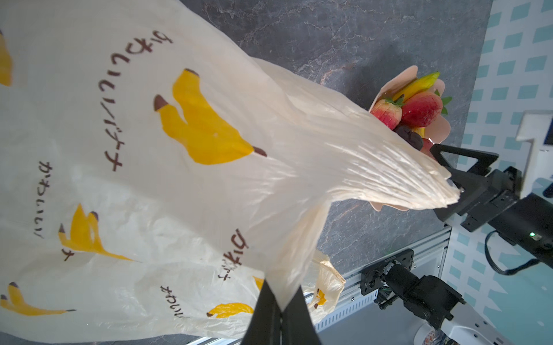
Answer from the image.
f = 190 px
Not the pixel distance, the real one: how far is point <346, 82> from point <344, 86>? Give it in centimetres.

0.9

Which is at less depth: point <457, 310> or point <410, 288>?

point <457, 310>

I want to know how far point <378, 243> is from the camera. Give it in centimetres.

49.6

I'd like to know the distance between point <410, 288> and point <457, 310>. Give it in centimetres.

8.5

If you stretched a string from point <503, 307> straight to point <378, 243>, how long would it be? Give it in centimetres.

45.0

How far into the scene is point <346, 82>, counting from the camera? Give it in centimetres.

34.9

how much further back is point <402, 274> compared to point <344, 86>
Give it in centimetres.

14.1

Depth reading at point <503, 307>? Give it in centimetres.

56.1

